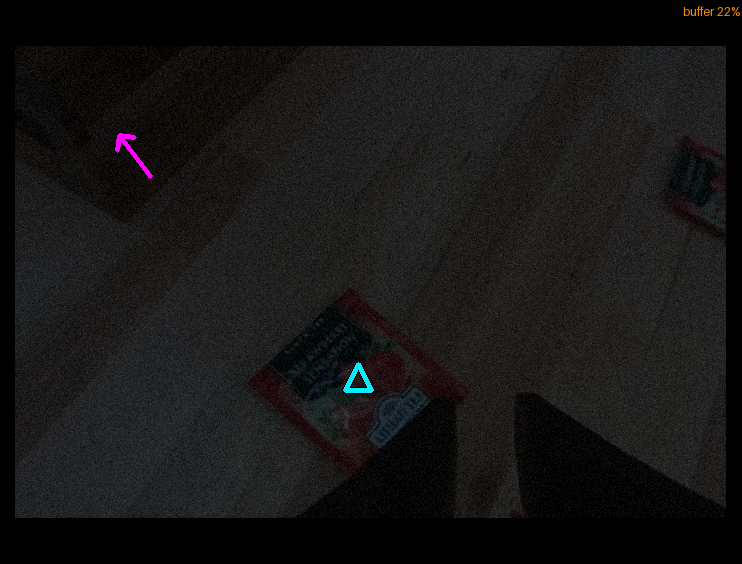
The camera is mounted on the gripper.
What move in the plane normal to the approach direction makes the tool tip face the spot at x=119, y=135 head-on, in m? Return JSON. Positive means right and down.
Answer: {"right_m": -0.140, "down_m": -0.057}
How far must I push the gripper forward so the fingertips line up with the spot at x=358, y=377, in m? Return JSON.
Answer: {"answer_m": 0.121}
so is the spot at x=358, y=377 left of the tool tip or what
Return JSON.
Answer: {"answer": true}
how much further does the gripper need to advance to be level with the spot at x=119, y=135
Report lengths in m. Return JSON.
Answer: {"answer_m": 0.129}
